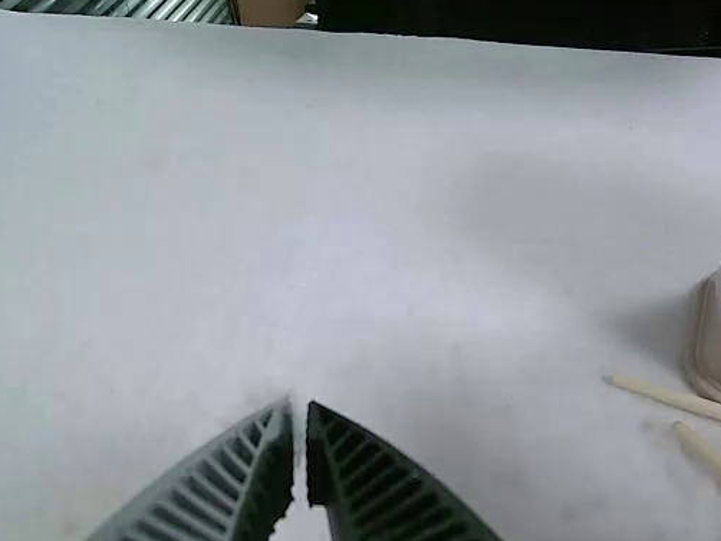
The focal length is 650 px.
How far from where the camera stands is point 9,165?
1.170 ft

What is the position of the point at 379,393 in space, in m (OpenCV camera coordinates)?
(0.007, 0.048, 0.248)

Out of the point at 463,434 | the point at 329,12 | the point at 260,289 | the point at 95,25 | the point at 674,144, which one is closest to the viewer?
the point at 463,434

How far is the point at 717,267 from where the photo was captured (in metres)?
0.285

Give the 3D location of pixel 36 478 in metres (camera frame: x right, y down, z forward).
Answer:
(-0.117, 0.076, 0.229)

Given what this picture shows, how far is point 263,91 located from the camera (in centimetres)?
39.6

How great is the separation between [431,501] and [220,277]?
20.9 centimetres

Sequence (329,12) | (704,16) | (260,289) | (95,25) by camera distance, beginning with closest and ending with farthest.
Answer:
(260,289), (95,25), (704,16), (329,12)

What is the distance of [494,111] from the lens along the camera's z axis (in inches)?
14.56

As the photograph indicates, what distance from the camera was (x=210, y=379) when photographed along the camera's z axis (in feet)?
0.838

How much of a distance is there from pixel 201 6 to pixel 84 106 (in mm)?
595

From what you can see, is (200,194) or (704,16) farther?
(704,16)

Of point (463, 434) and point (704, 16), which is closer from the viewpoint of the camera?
point (463, 434)

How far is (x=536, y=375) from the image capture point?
251 mm

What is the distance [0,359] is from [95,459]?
0.071 metres

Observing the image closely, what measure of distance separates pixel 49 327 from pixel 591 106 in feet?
0.985

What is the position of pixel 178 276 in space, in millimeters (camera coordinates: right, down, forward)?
(-83, 3, 295)

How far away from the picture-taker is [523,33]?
2.126ft

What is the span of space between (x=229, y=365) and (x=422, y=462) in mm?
87

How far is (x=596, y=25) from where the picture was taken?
0.628 m

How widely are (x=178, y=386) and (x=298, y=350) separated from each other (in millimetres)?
49

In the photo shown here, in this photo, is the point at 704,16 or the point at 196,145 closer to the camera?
the point at 196,145

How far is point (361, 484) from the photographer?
109 millimetres
